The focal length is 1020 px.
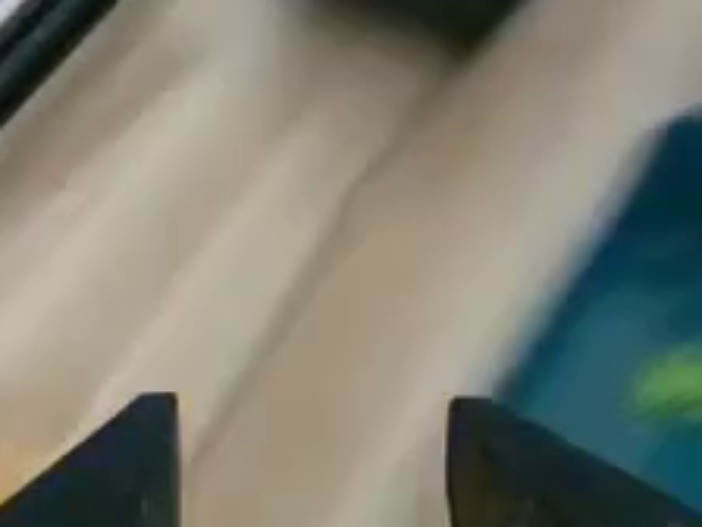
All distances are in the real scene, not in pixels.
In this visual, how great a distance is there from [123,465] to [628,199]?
286 mm

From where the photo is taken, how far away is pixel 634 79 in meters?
0.415

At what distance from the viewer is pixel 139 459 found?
3.37 inches

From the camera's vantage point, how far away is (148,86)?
393mm

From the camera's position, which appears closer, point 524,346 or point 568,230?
point 524,346

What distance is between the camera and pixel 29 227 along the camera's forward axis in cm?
35.8

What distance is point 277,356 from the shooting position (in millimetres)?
344

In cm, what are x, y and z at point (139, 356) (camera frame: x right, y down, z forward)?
(-7.2, 3.1, 33.9)

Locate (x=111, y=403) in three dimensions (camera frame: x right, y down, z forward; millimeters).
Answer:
(-80, 46, 330)

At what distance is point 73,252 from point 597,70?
21.7 cm

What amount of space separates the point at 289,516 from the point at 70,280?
0.112 m

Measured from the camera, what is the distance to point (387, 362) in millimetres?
348

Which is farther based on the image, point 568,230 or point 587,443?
point 568,230

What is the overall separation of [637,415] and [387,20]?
0.580ft

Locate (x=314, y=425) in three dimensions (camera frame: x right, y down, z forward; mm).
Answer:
(-13, 53, 334)

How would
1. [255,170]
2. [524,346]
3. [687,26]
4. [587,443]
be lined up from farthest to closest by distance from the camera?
[687,26] > [255,170] > [587,443] > [524,346]

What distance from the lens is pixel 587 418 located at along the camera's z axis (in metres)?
0.340

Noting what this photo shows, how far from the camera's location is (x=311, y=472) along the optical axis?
0.326 m

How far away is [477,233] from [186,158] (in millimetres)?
111

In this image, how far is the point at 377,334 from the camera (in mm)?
352

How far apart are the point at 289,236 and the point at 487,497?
276 mm

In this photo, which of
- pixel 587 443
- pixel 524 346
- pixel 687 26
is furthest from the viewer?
pixel 687 26

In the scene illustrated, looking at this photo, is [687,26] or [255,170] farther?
[687,26]
